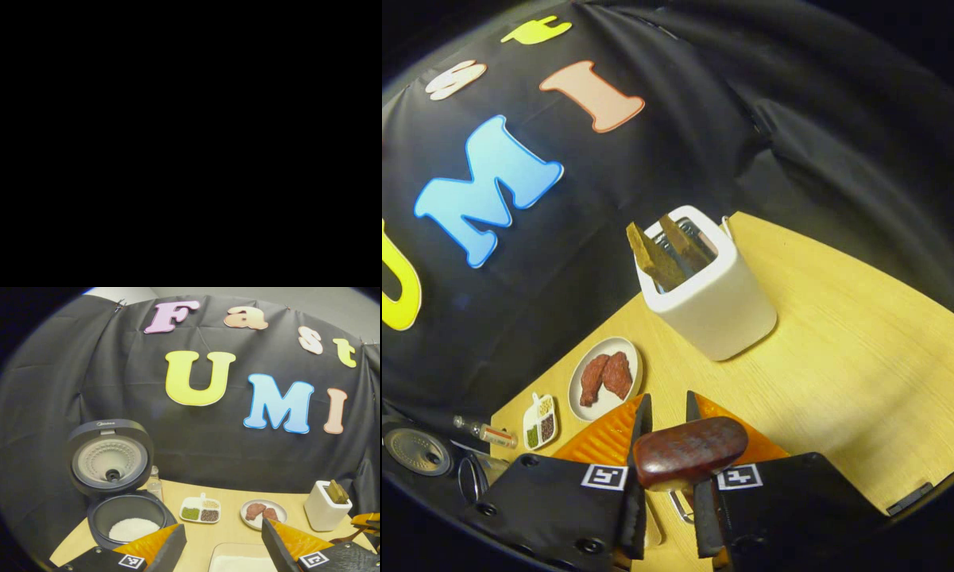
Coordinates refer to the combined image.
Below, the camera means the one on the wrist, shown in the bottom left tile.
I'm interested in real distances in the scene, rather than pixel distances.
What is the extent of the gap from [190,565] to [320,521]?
1.714 ft

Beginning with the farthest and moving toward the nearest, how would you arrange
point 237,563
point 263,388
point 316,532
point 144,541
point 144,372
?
point 144,372
point 263,388
point 316,532
point 237,563
point 144,541

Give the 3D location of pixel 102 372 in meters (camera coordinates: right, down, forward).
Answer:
(-0.567, -0.414, 0.844)

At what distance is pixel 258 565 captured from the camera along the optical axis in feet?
0.881

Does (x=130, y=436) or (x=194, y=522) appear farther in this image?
(x=194, y=522)

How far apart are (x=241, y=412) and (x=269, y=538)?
0.733m

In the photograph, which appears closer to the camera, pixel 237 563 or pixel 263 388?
pixel 237 563

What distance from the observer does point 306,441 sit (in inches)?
28.22

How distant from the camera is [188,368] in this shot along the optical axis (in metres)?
0.781

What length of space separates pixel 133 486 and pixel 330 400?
1.087 metres

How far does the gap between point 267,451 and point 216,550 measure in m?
0.628

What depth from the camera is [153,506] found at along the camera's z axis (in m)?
0.422

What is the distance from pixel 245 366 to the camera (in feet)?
2.406

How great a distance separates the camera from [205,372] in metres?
0.773

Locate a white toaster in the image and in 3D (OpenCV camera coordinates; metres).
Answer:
(326,509), at (0.485, 0.320, 0.349)

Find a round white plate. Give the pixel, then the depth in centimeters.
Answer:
(263,513), 54.6 centimeters

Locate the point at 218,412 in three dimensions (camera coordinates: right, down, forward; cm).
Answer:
(14.0, -9.8, 78.9)

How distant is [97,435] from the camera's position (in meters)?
0.315

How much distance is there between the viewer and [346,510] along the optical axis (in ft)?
0.970

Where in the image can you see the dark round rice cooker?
(126, 513)

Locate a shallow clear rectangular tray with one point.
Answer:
[242,571]
